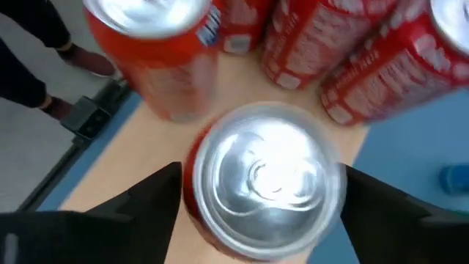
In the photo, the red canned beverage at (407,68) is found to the right of the gripper.
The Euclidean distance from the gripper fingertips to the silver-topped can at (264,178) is 1 inch.
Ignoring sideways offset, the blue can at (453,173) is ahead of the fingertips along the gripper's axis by 9 inches.
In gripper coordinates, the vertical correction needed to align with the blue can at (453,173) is 5 inches down.
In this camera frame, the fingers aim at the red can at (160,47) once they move up.
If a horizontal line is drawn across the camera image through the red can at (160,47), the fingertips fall below it.
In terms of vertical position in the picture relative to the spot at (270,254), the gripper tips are further up.
